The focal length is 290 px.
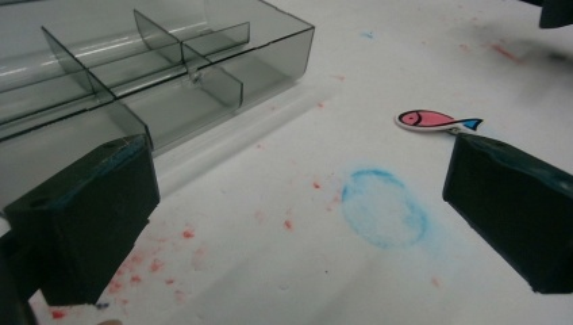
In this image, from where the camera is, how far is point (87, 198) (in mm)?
57

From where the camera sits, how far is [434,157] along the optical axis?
0.611 feet

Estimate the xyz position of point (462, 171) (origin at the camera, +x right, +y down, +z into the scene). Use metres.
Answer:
(0.046, 0.002, 0.076)

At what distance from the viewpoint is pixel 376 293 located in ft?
0.409

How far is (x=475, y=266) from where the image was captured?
0.456 feet

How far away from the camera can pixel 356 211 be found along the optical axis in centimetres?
15.1

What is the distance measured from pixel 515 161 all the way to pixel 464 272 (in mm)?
94

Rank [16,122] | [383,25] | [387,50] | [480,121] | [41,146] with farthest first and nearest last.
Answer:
[383,25] > [387,50] > [480,121] > [16,122] > [41,146]

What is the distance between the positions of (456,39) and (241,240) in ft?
1.074

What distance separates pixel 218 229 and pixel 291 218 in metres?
0.035

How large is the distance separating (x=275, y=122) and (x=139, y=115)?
0.082 metres

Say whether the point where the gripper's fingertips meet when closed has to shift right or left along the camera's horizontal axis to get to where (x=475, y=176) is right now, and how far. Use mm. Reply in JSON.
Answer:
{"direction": "right", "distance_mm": 42}

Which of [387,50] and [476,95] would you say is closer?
[476,95]

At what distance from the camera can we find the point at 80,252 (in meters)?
0.055

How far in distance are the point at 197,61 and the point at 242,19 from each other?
0.184ft

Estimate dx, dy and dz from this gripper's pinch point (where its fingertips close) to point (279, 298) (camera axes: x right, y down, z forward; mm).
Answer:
(-8, 59, 10)

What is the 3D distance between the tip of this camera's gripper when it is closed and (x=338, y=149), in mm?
77

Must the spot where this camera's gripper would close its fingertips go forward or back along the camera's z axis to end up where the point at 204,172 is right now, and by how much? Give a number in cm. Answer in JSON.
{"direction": "forward", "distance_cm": 4.8}

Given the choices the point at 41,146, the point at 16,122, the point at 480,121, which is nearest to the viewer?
the point at 41,146

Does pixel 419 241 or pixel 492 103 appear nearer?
pixel 419 241

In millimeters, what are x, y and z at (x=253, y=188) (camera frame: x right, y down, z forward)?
(-17, 13, 152)

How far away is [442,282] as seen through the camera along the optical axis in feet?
0.433

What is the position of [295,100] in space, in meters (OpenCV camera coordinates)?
(0.006, -0.044, 0.208)

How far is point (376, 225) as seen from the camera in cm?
14.8

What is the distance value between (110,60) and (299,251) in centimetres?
19.1

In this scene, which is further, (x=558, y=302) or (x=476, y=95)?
(x=476, y=95)

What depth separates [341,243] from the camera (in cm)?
13.9
